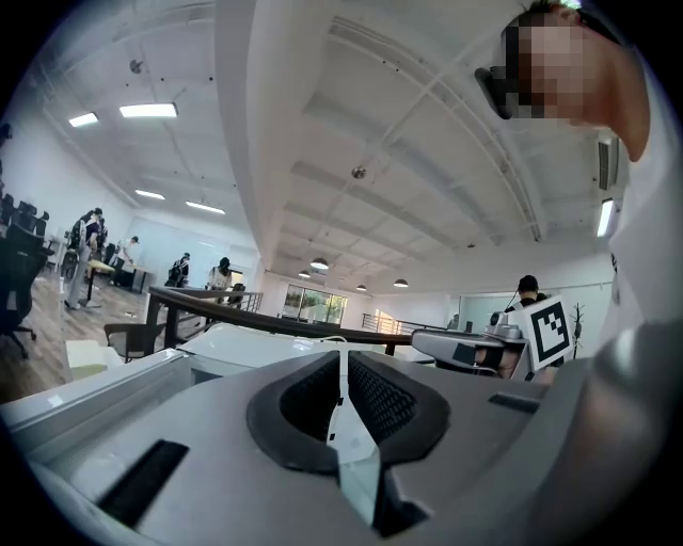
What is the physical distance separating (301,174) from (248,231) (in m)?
3.15

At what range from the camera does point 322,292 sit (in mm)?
6266

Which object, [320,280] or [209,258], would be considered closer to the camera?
[209,258]

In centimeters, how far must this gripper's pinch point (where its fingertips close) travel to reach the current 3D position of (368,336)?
103.6

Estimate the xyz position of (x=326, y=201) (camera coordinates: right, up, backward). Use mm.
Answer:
(-478, 1865, -4053)

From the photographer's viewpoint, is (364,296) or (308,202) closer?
(308,202)

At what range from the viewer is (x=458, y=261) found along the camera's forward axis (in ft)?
15.95

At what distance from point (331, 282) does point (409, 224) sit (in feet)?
12.22

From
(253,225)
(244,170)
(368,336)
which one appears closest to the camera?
(368,336)

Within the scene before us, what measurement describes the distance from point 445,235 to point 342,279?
4.13 metres

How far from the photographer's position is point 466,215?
2994 millimetres

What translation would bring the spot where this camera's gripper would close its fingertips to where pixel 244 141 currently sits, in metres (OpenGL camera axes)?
(-0.774, 1.060, -0.815)

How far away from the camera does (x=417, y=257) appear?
592.7cm

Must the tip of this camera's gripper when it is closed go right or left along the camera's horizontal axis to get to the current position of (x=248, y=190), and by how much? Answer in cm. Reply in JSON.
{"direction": "left", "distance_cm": 110.3}

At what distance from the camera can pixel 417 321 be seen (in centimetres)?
568.7

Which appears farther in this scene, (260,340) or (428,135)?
(428,135)

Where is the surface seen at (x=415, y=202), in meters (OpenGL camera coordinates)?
(1.663, 1.612, -3.401)

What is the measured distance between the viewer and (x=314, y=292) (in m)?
6.15

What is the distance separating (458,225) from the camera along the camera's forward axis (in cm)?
374.5

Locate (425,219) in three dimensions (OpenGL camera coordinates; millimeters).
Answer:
(2170, 1397, -3938)

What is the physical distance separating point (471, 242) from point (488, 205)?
6.360ft

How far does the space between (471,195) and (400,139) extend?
1.91 metres

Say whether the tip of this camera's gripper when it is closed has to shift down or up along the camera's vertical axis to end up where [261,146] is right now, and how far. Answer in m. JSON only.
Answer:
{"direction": "up", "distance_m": 1.240}

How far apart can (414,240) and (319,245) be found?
350.4 cm

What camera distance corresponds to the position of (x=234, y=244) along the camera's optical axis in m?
4.82

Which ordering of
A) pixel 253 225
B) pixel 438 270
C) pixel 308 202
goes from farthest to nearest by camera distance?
1. pixel 438 270
2. pixel 308 202
3. pixel 253 225

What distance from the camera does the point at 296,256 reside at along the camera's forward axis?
6372mm
